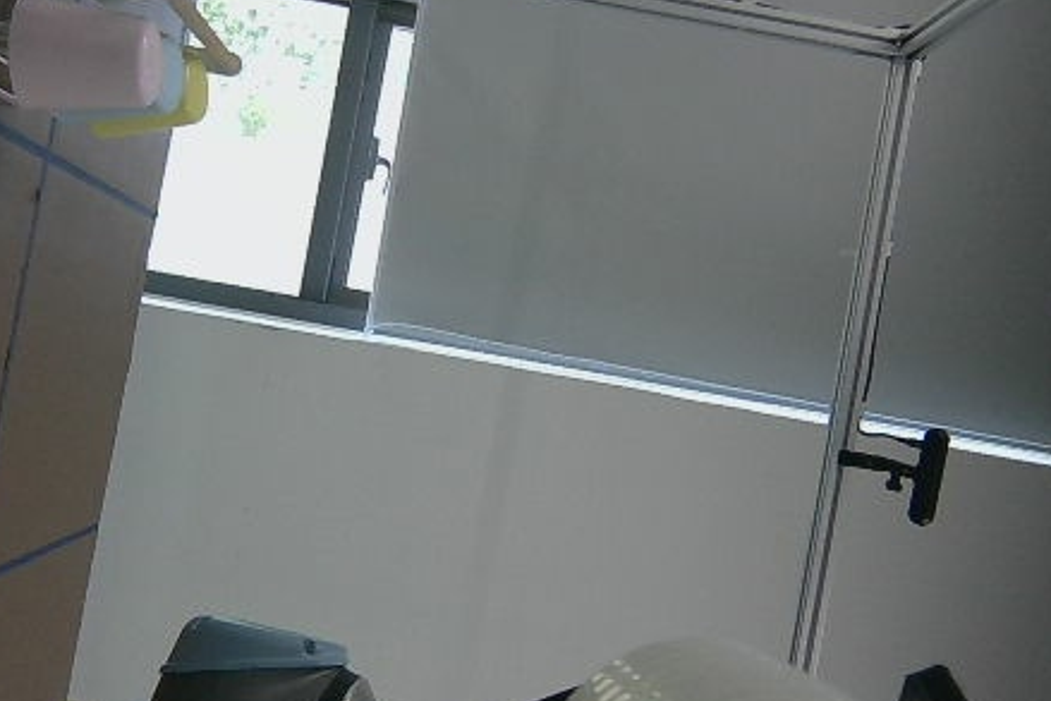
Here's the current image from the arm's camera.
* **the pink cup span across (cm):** 6
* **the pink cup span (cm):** 10
